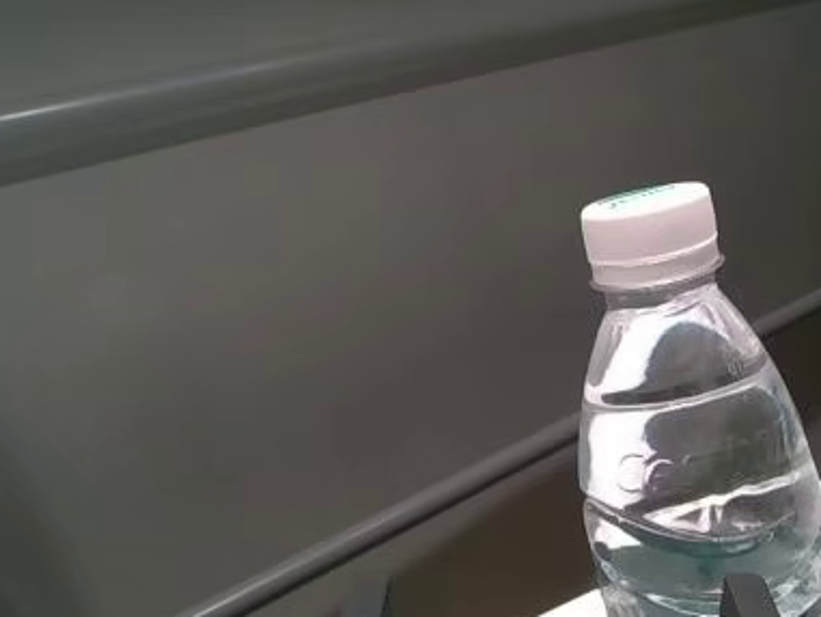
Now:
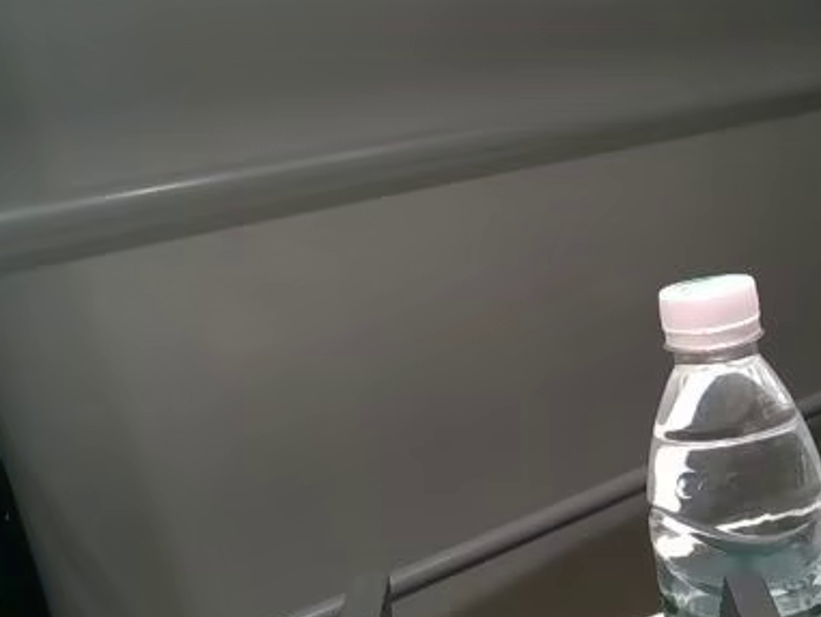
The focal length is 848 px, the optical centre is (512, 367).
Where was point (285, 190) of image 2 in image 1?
[141, 123]
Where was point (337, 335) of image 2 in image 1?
[231, 290]
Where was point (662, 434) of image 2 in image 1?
[597, 398]
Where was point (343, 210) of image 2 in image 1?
[227, 148]
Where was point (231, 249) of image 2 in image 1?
[98, 198]
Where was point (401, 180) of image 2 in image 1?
[283, 106]
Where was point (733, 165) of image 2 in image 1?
[657, 82]
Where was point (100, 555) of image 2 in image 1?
out of view
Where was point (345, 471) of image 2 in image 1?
[254, 439]
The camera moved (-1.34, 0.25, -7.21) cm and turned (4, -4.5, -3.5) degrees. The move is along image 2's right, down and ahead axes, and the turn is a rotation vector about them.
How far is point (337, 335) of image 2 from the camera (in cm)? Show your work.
Match in image 1: (231, 290)
Lens distortion: small
With the camera's turn undone = (231, 290) rotated by (-4, 4.5, 3.5) degrees = (307, 336)
Parallax in x = 307 − 337 = -30 px
Pixels from centre = 307 − 512 = -205 px
Depth = (focal length × move right − pixels from centre × move ahead) ÷ parallax = (848 × (-1.34) − (-205) × (-7.21)) ÷ (-30) = (-1136.32 − 1478.05) ÷ (-30) = -2614.37 ÷ (-30) = 87.1 cm
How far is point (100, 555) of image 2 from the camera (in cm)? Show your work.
Match in image 1: out of view, so can't triangulate
Depth by eye ≈ 78.4 cm
